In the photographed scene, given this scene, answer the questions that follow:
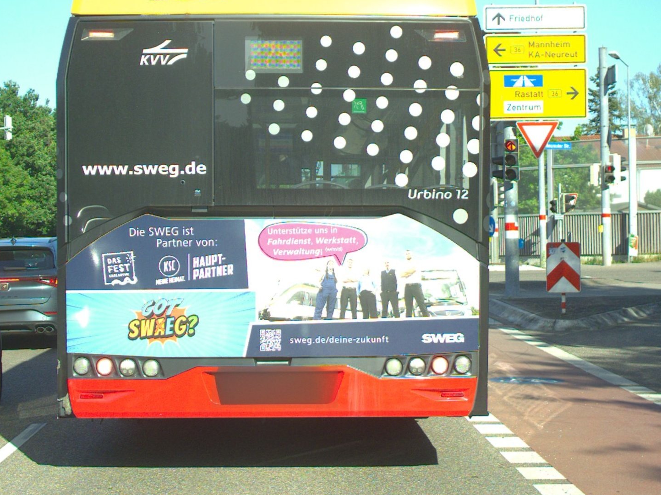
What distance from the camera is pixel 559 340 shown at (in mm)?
20603

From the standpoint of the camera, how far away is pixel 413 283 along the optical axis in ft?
30.0

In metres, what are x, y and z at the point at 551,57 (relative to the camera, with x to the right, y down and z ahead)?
(4.32, -3.69, 30.70)

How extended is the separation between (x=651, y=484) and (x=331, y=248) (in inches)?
93.9

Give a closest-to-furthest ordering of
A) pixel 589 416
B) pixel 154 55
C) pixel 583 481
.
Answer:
pixel 154 55, pixel 583 481, pixel 589 416

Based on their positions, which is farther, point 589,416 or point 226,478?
point 589,416

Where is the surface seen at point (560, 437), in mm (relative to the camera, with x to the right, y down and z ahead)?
(1676, 1378, 11444)

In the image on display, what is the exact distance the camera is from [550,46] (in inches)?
1209

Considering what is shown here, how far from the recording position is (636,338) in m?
21.4

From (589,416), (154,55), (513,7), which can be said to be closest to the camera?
(154,55)

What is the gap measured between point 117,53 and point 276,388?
2.15 meters

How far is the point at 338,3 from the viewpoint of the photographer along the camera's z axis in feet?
29.8

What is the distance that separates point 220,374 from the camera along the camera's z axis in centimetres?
910

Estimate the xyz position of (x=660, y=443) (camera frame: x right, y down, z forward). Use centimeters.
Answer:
(236, 139, 1123)

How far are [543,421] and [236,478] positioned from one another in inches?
145

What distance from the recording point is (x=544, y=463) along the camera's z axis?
10.2 m

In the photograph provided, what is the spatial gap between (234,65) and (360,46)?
28.8 inches

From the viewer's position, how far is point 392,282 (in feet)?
29.7

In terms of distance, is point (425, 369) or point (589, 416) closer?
point (425, 369)

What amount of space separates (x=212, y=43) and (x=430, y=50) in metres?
1.26

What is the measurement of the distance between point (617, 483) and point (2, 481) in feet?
12.1

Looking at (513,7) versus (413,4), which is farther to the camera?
(513,7)

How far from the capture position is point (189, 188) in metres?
9.01
